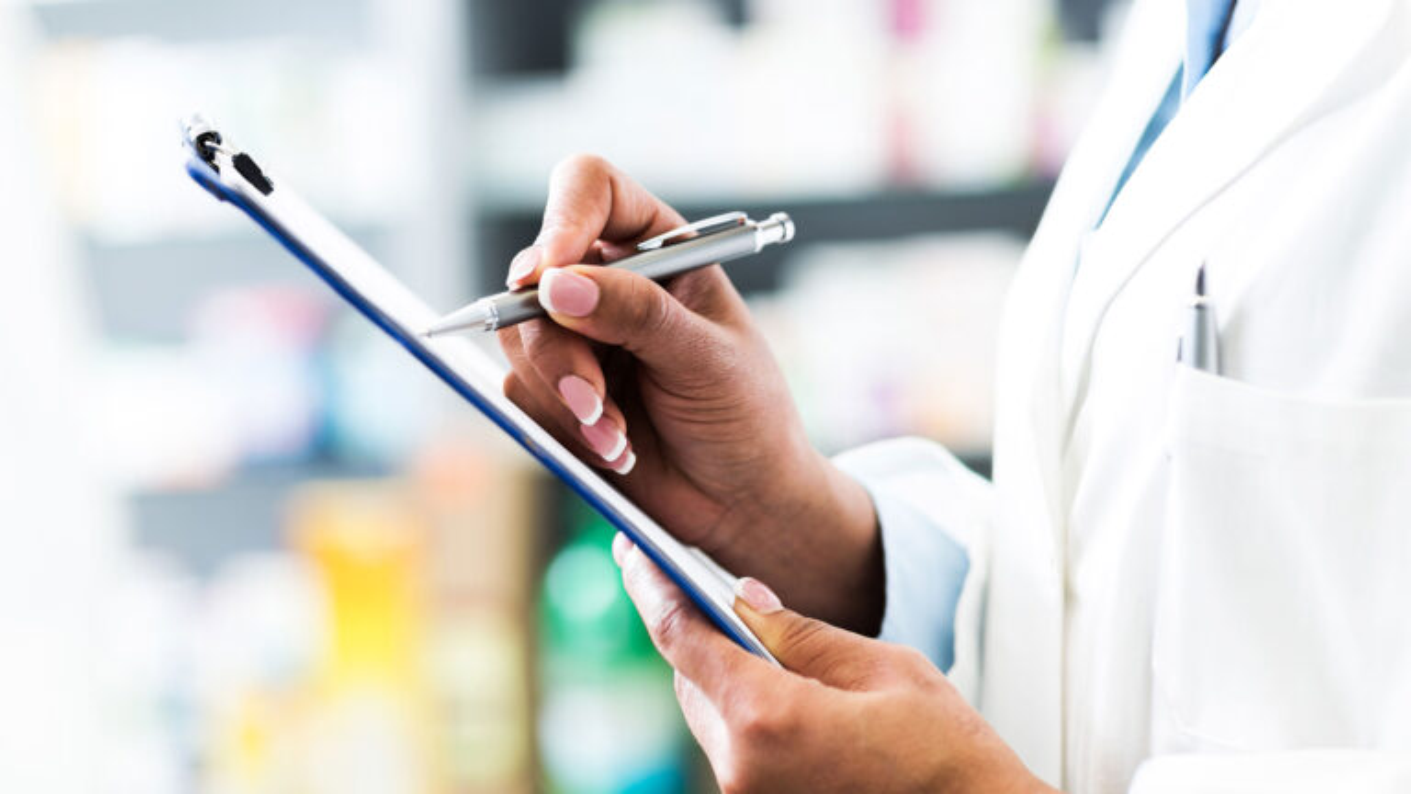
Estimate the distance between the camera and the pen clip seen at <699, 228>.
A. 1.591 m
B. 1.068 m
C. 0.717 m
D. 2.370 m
C
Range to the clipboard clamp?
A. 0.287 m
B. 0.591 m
B
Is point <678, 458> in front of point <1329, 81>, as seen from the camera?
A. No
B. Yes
A
